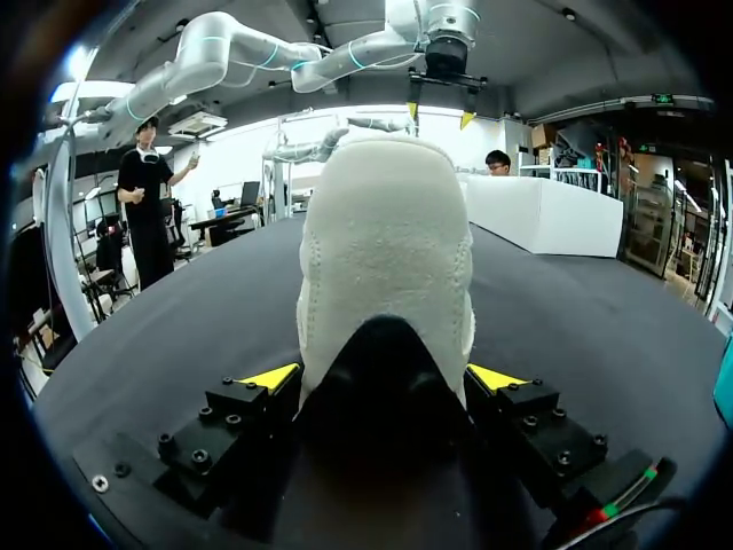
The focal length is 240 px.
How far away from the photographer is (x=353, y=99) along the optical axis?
3.596 meters

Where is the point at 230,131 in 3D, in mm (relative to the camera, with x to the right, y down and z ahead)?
(-3378, -3332, 3740)

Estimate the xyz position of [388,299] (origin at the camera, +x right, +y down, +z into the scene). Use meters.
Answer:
(0.002, 0.005, 0.073)

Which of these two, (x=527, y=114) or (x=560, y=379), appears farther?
(x=527, y=114)

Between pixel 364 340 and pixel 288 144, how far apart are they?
1.989m

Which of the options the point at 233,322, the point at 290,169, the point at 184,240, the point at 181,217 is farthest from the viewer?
the point at 184,240

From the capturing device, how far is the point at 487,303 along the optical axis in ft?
0.716

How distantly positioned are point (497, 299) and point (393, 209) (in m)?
0.195

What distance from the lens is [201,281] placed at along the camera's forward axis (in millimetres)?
281

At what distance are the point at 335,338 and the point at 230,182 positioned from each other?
5.887 meters

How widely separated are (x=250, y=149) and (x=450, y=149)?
4.206 m

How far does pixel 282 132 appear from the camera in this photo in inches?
61.28

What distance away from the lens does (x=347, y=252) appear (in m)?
0.072

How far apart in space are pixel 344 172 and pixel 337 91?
5.048 metres

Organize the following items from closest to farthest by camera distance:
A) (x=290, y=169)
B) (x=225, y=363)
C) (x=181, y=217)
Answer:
(x=225, y=363) < (x=290, y=169) < (x=181, y=217)

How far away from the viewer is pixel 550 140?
309.3 cm

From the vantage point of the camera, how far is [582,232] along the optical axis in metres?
0.359

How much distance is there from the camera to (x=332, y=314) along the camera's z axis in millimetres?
75

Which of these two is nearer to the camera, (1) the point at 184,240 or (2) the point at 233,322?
(2) the point at 233,322

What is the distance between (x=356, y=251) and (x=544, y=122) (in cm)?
560.9

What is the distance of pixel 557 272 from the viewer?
0.295 m

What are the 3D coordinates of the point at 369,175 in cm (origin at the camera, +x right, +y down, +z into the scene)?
(-0.5, -3.4, 7.1)

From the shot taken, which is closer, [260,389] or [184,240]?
[260,389]
